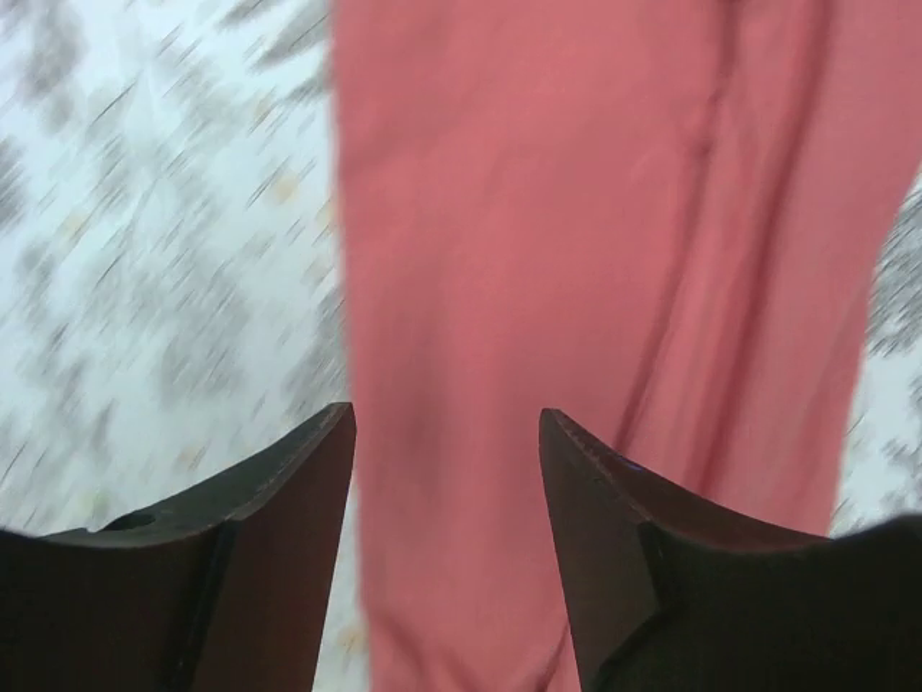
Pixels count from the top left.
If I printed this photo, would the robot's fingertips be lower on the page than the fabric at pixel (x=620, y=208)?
yes
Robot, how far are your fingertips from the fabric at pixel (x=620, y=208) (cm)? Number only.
13.6
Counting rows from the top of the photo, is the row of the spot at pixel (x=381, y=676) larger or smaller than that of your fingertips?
larger
